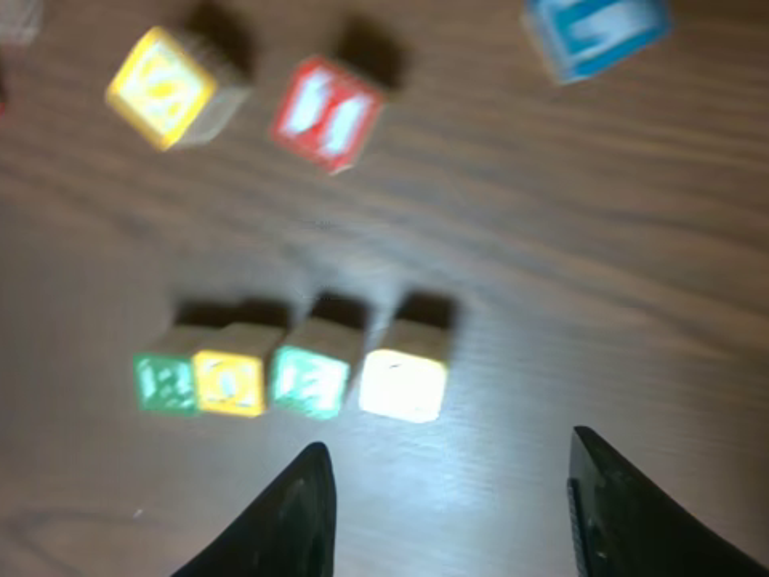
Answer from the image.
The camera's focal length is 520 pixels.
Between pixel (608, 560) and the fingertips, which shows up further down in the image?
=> pixel (608, 560)
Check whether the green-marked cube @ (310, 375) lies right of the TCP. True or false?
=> false
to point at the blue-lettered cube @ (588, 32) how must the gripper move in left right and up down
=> 4.7 centimeters right / 7.6 centimeters up
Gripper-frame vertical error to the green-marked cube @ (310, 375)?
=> 5.5 centimeters down
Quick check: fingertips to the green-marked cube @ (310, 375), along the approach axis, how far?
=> about 11.2 centimeters
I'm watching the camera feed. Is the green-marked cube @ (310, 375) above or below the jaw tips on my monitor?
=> above
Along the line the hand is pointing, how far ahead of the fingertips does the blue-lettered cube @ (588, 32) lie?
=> about 10.8 centimeters
